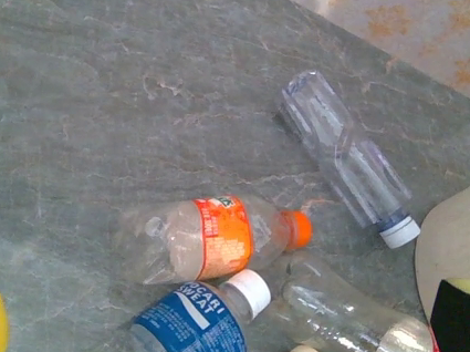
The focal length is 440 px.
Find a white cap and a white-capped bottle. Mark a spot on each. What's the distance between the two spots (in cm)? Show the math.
White cap: pixel (251, 285), depth ≈ 29.9 cm
White-capped bottle: pixel (352, 163), depth ≈ 39.7 cm
Offset in the image plane ≈ 12.8 cm
Depth offset = 39.7 - 29.9 = 9.8 cm
Distance = sqrt(offset in the image plane^2 + depth offset^2) = sqrt(12.8^2 + 9.8^2) = 16.1 cm
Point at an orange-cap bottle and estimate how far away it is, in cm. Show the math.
Location: (201, 239)
Edges: (208, 198), (218, 276)
Span in pixels = sqrt((218 - 208)^2 + (276 - 198)^2) = 79 px
Actual span ≈ 5.4 cm
Distance = focal length * actual span / span in pixels = 440 * 5.4 / 79 = 30.1 cm
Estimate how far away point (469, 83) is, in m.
0.591
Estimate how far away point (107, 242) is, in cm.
32.0
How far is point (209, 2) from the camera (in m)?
0.490
